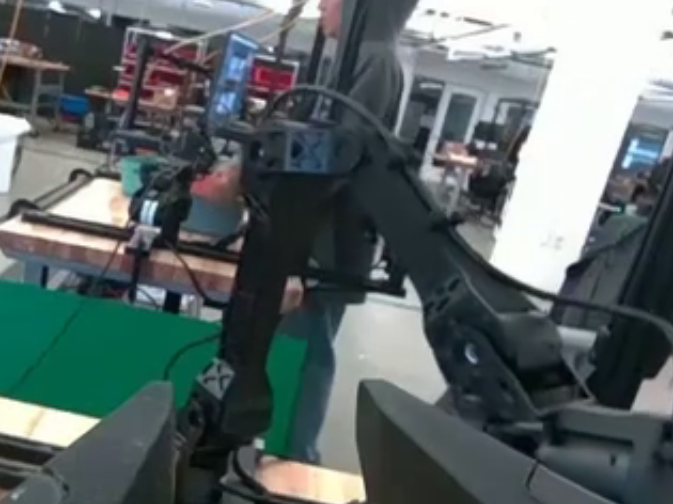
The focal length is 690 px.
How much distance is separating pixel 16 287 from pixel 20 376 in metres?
0.242

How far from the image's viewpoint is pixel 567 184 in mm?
4516

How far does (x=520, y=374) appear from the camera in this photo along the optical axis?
18.38 inches

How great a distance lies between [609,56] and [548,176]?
0.732 m

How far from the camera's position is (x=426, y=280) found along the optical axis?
1.689 ft

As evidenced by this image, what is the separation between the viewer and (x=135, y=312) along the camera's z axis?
164.8cm

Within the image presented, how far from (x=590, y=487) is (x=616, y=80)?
4.333 meters

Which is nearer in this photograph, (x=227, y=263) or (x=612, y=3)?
(x=227, y=263)

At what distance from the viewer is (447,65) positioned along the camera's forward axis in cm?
525.9

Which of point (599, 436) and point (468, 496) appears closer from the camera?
point (468, 496)

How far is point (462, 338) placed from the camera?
18.69 inches

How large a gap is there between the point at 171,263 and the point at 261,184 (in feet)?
3.863

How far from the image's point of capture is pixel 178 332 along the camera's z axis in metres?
1.652

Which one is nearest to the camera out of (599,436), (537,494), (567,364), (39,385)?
(537,494)

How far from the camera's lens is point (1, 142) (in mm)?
4929

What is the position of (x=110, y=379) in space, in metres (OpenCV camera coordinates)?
(-0.572, 0.322, 1.674)

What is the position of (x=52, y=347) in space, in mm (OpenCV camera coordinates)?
(-725, 242, 1669)

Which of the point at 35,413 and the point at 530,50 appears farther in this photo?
the point at 530,50

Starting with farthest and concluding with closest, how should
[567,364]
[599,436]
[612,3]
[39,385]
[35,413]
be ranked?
1. [612,3]
2. [39,385]
3. [35,413]
4. [567,364]
5. [599,436]

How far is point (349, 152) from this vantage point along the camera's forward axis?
562 millimetres

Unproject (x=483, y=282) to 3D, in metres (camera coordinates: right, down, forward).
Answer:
(0.099, 0.022, 0.502)

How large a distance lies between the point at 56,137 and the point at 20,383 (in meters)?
4.091

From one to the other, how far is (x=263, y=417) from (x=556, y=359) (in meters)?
0.305
